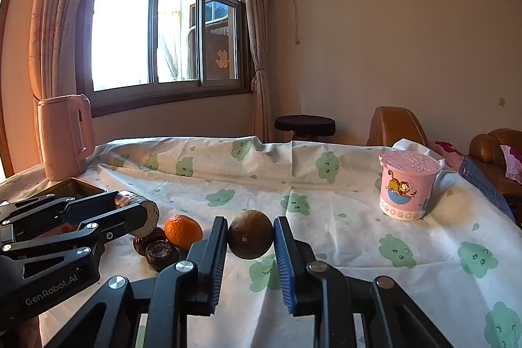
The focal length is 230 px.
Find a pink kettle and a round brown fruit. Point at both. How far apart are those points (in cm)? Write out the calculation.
Pink kettle: at (66, 135), depth ≈ 43.7 cm
Round brown fruit: at (250, 240), depth ≈ 11.0 cm
Gap in the image plane ≈ 48.1 cm
Depth gap = 43.7 − 11.0 = 32.7 cm
Straight-line distance = √(gap in the image plane² + depth gap²) = √(48.1² + 32.7²) = 58.2 cm
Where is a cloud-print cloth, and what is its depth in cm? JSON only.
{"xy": [375, 272], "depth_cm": 19.5}
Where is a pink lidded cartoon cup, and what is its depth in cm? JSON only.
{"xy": [408, 191], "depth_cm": 25.7}
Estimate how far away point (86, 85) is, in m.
1.017
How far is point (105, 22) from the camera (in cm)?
105.1
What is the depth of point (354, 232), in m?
0.265
